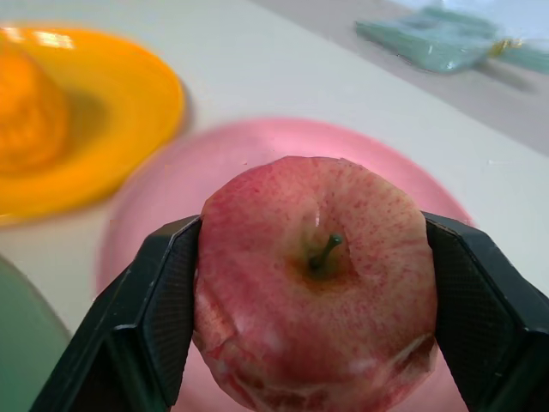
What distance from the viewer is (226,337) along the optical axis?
0.070m

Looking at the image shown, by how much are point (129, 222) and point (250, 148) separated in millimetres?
93

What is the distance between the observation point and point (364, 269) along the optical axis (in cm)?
7.8

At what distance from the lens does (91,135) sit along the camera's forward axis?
221mm

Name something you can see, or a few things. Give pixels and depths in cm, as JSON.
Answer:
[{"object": "pinkish-red speckled apple", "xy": [316, 278], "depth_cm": 8.1}]

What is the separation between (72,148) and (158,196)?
0.072 metres

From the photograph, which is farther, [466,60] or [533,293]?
[466,60]

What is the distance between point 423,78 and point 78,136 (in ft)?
1.074

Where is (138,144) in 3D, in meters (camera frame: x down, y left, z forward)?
(-0.039, 0.084, 0.216)

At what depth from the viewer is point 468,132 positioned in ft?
0.966

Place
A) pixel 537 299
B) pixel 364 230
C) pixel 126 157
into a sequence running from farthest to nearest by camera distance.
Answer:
pixel 126 157
pixel 364 230
pixel 537 299

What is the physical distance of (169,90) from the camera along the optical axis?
10.07 inches

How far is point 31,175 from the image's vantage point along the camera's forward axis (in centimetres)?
19.0

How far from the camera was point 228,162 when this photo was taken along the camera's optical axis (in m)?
0.219

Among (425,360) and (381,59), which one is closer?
(425,360)

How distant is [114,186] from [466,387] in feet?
0.604

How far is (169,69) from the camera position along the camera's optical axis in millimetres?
269

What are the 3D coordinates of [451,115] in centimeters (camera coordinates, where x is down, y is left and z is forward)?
(-8.3, -16.8, 31.0)
